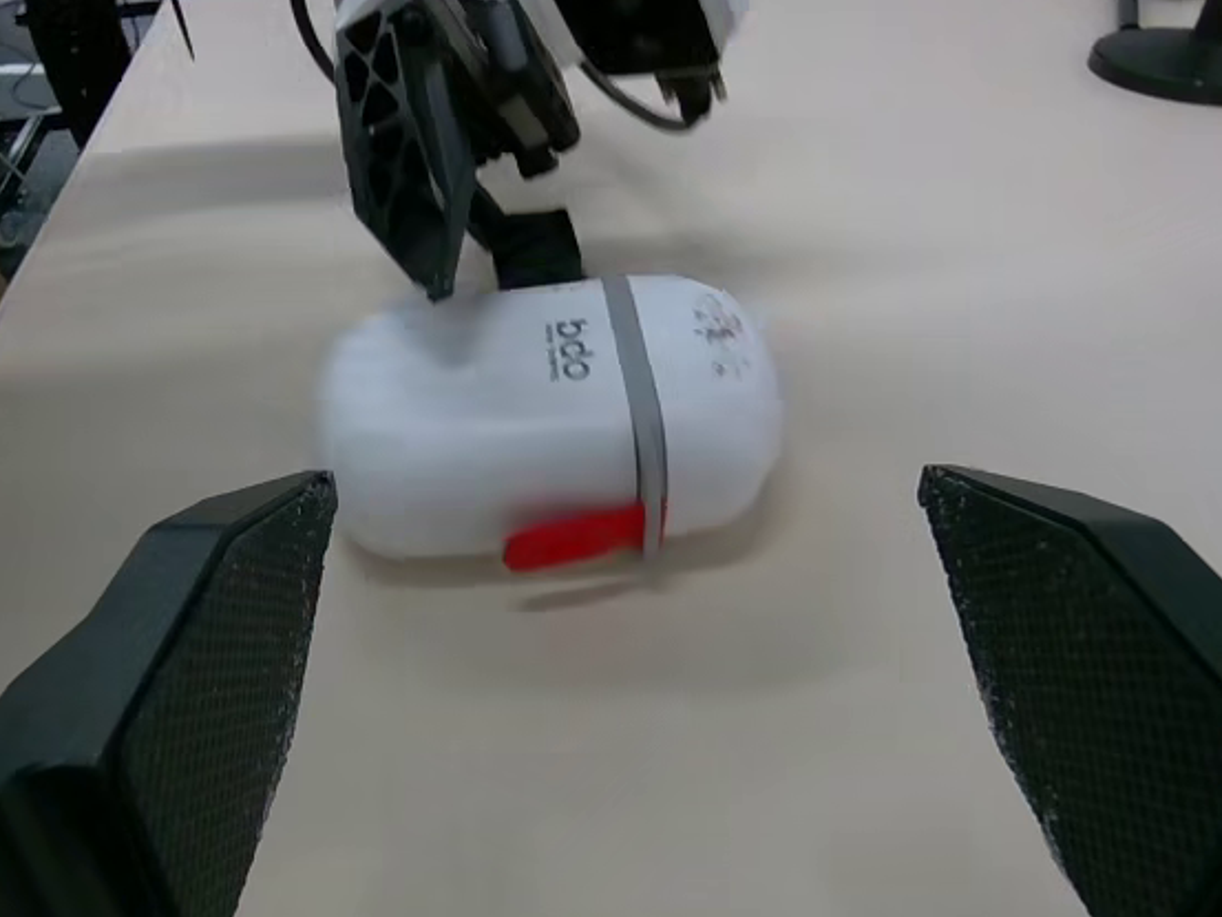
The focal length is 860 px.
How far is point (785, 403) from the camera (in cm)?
24.8
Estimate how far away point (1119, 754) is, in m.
0.069
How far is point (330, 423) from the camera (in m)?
0.205
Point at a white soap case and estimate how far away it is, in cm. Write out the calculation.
Position in the image: (546, 425)
Edges: (321, 426), (782, 406)
Apparent size = √((782 - 321)² + (426 - 406)²) = 461 px
Real size ≈ 11.0 cm
Depth = focal length · real size / apparent size = 860 · 11.0 / 461 = 20.5 cm
